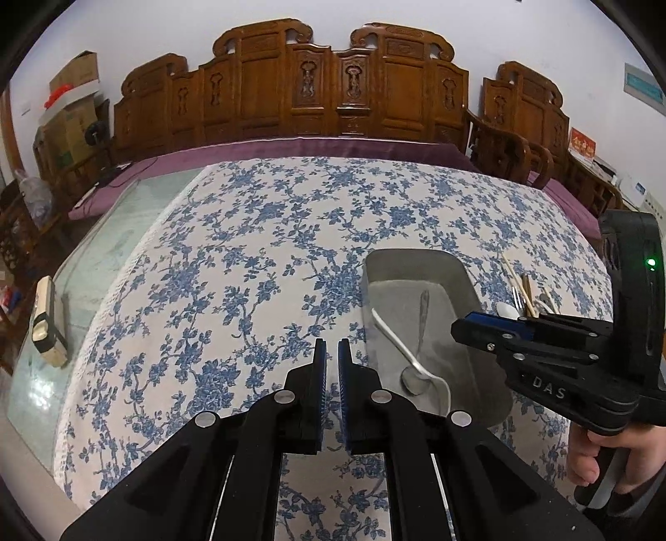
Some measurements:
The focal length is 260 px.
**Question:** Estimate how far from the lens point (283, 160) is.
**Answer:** 23.4 inches

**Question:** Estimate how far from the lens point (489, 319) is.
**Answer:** 6.7 inches

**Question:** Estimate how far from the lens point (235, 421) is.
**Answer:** 2.8 inches

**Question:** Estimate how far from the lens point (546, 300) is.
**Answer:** 12.0 inches

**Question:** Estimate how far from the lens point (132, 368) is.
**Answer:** 8.9 inches

